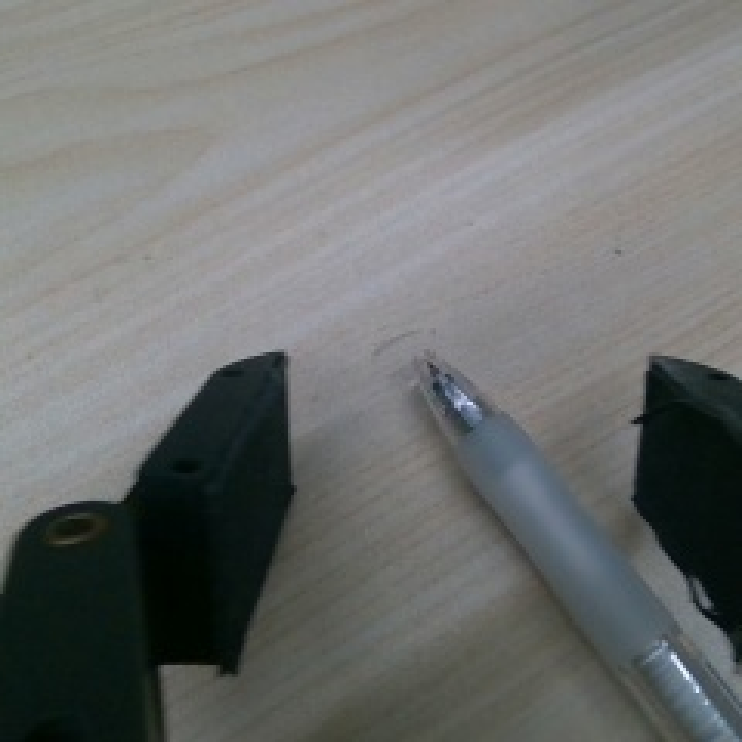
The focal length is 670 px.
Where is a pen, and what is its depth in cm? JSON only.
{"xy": [613, 610], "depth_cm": 9.6}
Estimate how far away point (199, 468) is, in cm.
6.7
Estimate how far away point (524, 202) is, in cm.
13.4
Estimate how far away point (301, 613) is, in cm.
10.0
